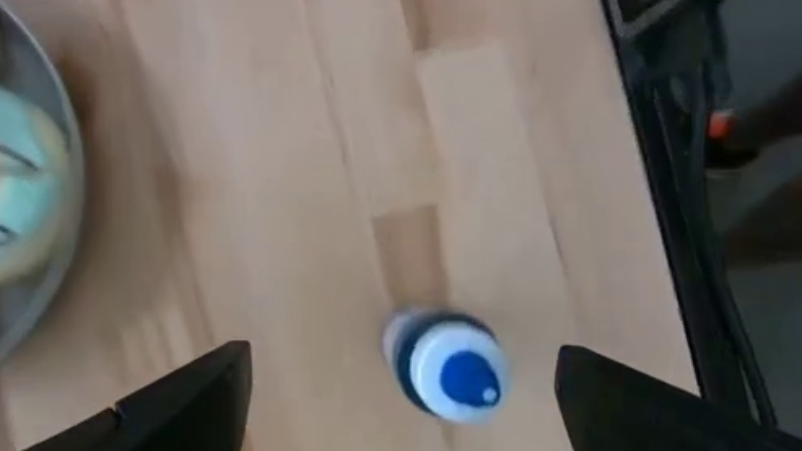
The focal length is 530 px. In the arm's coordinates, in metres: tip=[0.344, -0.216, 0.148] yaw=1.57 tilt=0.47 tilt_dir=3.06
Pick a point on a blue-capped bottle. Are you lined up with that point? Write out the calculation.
Blue-capped bottle: pixel (444, 354)
Spot straight below the gripper: (378, 355)
Error right in the image ≈ 0.014 m
Error up in the image ≈ 0.002 m
Image right, in the arm's axes = (cos(yaw), sin(yaw)) = (cos(1.57), sin(1.57)) = (0.001, 1.000)
Image up, in the arm's axes = (-sin(yaw), cos(yaw)) = (-1.000, 0.001)
Move = error right × image right + error up × image up = 0.014 × (0.001, 1.000) + 0.002 × (-1.000, 0.001) = (-0.002, 0.014) m
Target = tip + move = (0.344, -0.216) + (-0.002, 0.014) = (0.342, -0.202) m
Length of the move = √((-0.002)² + 0.014²) = 0.014 m
Lined up (within 0.02 m)? 0.014 < 0.02, so yes
